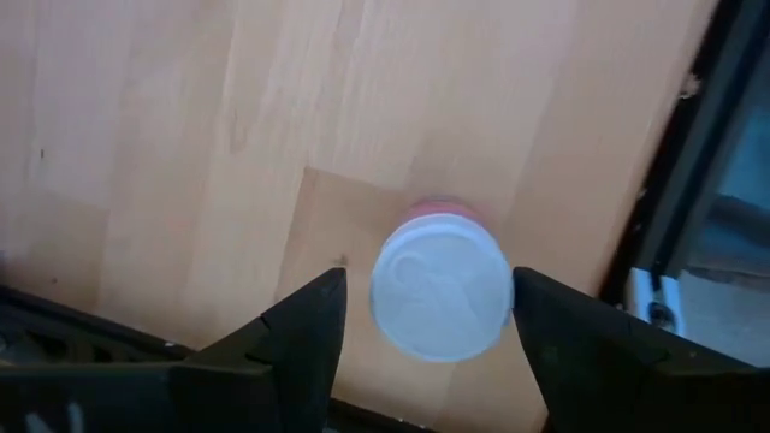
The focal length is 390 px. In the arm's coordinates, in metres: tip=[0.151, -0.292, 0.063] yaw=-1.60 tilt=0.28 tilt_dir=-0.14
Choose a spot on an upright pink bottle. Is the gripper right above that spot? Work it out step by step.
Upright pink bottle: at (442, 286)
Going straight down, the gripper lands at: (424, 287)
Error right in the picture ≈ 0.003 m
Error up in the picture ≈ 0.003 m
Picture right, in the arm's axes = (cos(yaw), sin(yaw)) = (cos(-1.60), sin(-1.60)) = (-0.029, -1.000)
Picture up, in the arm's axes = (-sin(yaw), cos(yaw)) = (1.000, -0.029)
Move = error right × picture right + error up × picture up = 0.003 × (-0.029, -1.000) + 0.003 × (1.000, -0.029) = (0.003, -0.003) m
Target = tip + move = (0.151, -0.292) + (0.003, -0.003) = (0.154, -0.295) m
Length of the move = √(0.003² + (-0.003)²) = 0.004 m
Lined up (within 0.02 m)? 0.004 < 0.02, so yes
